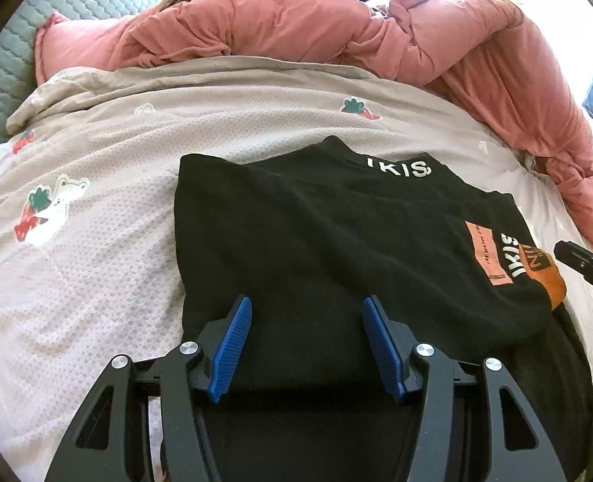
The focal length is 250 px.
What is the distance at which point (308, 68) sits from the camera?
13.96 inches

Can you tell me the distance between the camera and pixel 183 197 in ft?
0.51

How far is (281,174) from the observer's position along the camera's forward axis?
7.13 inches

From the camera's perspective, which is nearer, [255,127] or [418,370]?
[418,370]

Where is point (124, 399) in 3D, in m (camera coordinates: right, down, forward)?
(-0.051, 0.046, 0.048)

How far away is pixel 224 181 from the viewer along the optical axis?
16.0 cm

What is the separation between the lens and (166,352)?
0.359 feet

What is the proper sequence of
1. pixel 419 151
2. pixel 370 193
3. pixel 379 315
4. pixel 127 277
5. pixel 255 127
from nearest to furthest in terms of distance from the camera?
1. pixel 379 315
2. pixel 127 277
3. pixel 370 193
4. pixel 255 127
5. pixel 419 151

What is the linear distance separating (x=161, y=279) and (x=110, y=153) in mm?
166

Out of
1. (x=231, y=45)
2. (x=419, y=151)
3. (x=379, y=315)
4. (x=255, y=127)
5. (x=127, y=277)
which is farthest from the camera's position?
(x=231, y=45)

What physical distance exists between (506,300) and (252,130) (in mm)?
290

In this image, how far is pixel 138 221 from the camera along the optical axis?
0.16 metres

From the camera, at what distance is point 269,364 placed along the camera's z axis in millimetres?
101

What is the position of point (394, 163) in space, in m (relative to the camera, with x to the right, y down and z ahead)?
(0.105, -0.084, 0.242)

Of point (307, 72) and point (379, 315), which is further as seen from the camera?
point (307, 72)

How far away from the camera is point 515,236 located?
0.20m

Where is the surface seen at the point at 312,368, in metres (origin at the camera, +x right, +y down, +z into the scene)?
(0.007, 0.057, 0.100)

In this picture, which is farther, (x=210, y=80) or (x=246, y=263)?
(x=210, y=80)

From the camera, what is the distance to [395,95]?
376 mm

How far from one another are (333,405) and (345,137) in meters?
0.26

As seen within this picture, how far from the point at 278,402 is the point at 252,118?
26.5 cm

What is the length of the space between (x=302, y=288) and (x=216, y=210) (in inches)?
2.87

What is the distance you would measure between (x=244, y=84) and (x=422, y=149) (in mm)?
284
